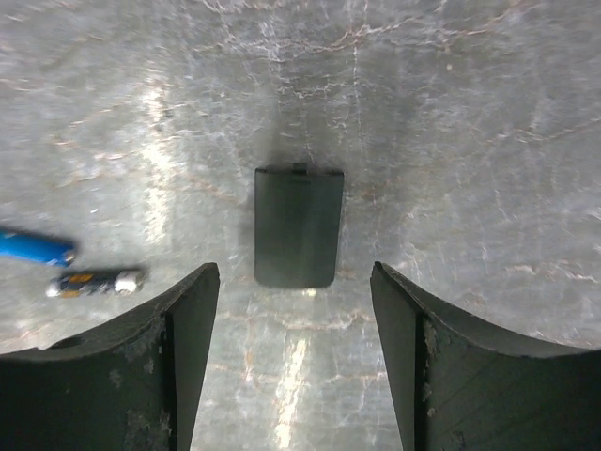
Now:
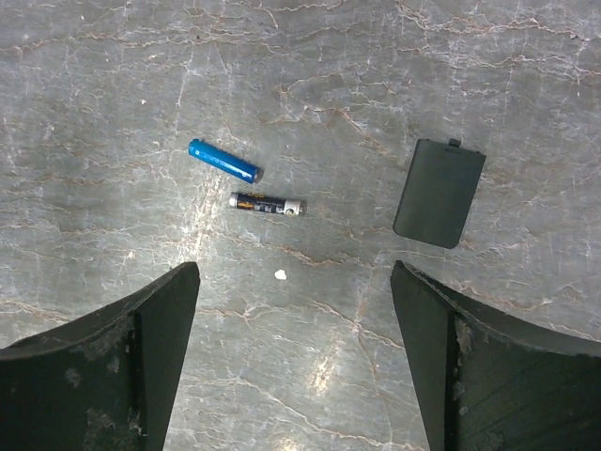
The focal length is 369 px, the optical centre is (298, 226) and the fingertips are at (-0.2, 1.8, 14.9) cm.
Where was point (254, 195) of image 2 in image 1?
[78, 278]
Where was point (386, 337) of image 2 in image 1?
[283, 379]
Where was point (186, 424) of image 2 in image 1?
out of view
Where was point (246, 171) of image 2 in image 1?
[53, 256]
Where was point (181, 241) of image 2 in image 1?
[23, 336]
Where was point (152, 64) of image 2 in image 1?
out of view
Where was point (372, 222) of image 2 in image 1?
[230, 273]
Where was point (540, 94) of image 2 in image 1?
[400, 77]
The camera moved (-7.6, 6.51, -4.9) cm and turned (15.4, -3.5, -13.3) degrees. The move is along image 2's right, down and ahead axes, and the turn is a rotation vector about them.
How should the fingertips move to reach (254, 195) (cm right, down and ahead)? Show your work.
In image 1: (78, 278)
Lens distortion: small
Corrected for the turn = (78, 278) rotated by (-15.4, 3.5, 13.3) degrees = (78, 328)
Disparity in x = 78 - 254 = -176 px
Pixels from centre = 78 - 298 = -220 px
Depth = (focal length · move right - pixels from centre · move ahead) / disparity = (369 · (-7.6) - (-220) · (-4.9)) / (-176) = (-2804.4 - 1078) / (-176) = -3882.4 / (-176) = 22.1 cm
Right of the camera = (x - centre x) · depth / focal length = (254 - 298) · 22.1 / 369 = -2.6 cm
Down from the camera = (y - centre y) · depth / focal length = (195 - 226) · 22.1 / 369 = -1.9 cm
From the fingertips = (right, down, depth) - fingertips = (-2.6, -1.9, 22.1) - (-0.2, 1.8, 14.9) = (-2.4, -3.7, 7.2) cm
Would closing now pinch that exact spot? no
